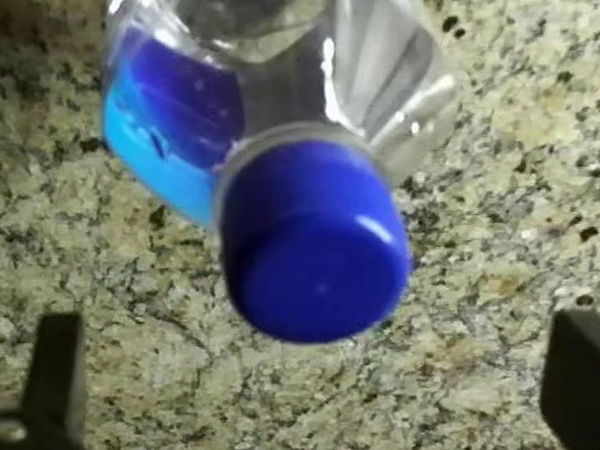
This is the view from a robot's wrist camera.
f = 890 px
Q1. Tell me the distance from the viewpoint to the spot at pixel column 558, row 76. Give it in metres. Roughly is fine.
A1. Depth: 0.34 m.

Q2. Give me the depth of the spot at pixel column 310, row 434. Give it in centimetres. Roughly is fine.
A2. Roughly 46 cm.

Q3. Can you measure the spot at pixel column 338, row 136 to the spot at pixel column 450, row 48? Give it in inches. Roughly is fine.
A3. It's about 7 in.

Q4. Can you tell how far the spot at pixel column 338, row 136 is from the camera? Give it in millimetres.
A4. About 157 mm from the camera.

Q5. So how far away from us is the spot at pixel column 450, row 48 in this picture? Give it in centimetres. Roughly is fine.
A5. It's 33 cm away.

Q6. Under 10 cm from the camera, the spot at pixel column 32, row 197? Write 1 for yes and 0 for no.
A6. 0

